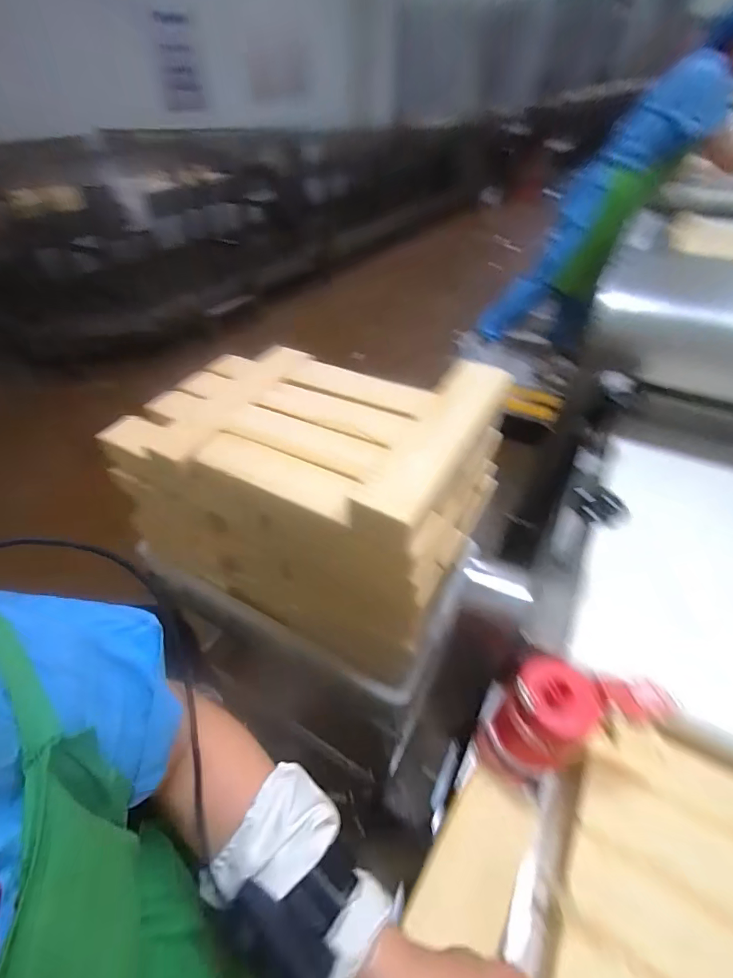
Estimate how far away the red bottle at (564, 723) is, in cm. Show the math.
Endpoints: (494, 764), (659, 687)
True size ≈ 19.3 cm
Apparent size = √((659 - 494)² + (764 - 687)²) = 182 px
Focal length ≈ 430 px
Depth = focal length × true size / apparent size = 430 × 19.3 / 182 = 45.6 cm
